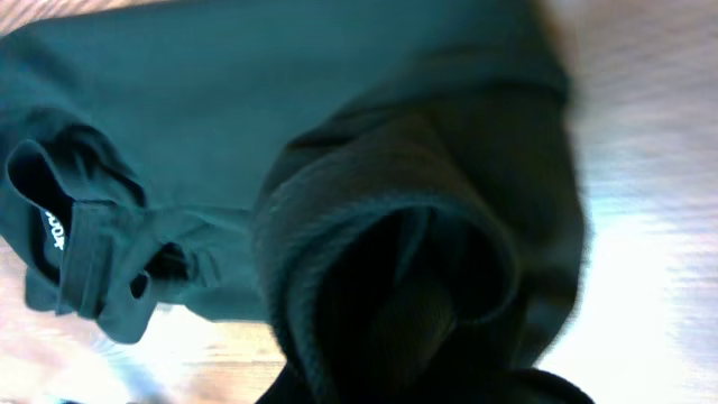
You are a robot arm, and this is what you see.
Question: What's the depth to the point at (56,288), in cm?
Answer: around 27 centimetres

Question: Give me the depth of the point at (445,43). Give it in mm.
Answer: around 140 millimetres

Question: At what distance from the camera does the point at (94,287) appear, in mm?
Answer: around 258 millimetres

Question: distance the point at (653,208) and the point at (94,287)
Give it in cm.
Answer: around 33 centimetres

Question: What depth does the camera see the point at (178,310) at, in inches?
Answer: around 14 inches

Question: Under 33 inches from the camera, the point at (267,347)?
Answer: yes

